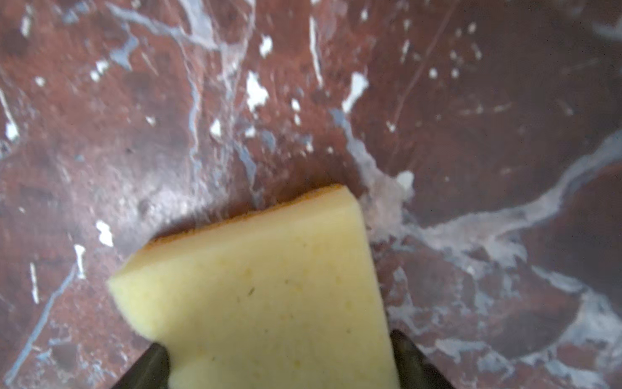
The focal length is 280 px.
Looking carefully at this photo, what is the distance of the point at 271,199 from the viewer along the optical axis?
0.089 m

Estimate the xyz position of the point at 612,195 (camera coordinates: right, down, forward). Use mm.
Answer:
(87, 0, 94)

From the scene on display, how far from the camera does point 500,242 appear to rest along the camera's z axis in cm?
9.7

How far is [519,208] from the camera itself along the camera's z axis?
9.4 cm

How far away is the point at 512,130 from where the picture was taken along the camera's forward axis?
0.087 meters

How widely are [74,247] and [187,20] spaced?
80 millimetres

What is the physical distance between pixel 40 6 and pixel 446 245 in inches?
5.40

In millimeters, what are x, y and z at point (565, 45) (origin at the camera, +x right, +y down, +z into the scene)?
(66, -37, 81)

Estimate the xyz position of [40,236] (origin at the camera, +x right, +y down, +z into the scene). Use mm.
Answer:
(-93, 14, 88)

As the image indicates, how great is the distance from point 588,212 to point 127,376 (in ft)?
0.451

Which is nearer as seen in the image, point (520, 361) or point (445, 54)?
point (445, 54)

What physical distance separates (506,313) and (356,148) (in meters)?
0.074

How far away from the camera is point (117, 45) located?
73 millimetres

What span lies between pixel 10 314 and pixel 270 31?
13.4 cm

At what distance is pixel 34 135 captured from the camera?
0.079 m

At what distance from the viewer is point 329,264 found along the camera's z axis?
72mm

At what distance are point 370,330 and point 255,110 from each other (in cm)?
6.4

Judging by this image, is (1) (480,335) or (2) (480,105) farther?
(1) (480,335)

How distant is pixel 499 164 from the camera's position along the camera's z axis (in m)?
0.090

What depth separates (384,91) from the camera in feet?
0.267

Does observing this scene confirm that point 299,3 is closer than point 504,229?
Yes
